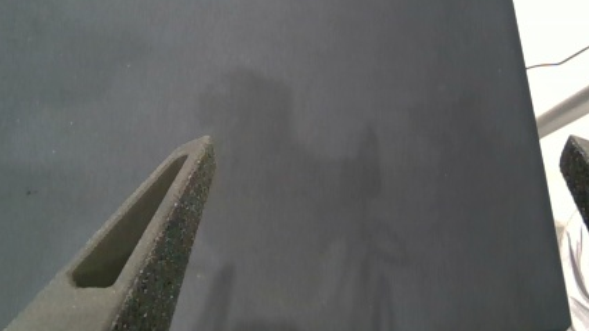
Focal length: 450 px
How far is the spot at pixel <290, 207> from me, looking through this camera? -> I'd say 0.308m.
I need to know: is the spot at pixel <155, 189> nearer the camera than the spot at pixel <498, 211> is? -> Yes.
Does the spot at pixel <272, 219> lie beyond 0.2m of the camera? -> Yes.
